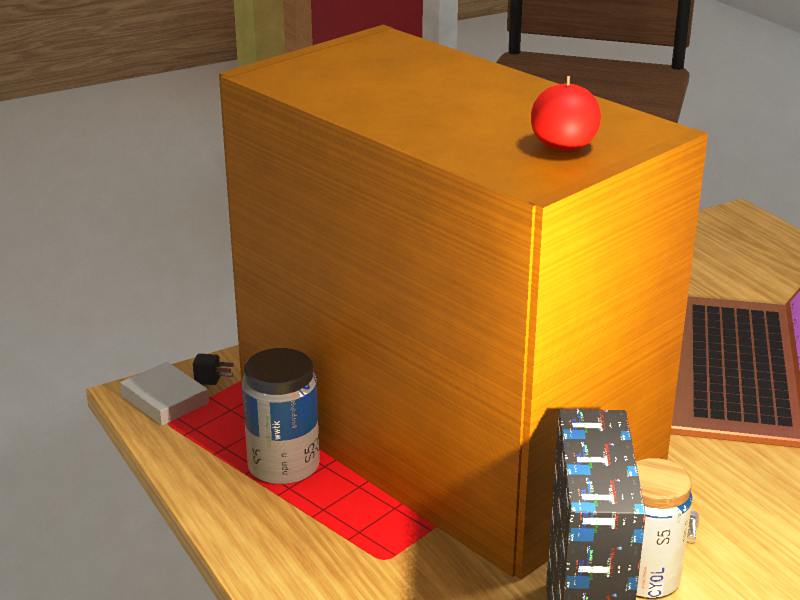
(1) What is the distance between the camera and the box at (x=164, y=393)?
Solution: 1.54 meters.
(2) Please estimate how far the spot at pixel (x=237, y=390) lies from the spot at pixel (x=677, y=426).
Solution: 0.52 meters.
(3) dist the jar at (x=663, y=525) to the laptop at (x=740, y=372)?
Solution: 0.43 meters.
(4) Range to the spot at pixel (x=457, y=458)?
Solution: 1.29 meters.
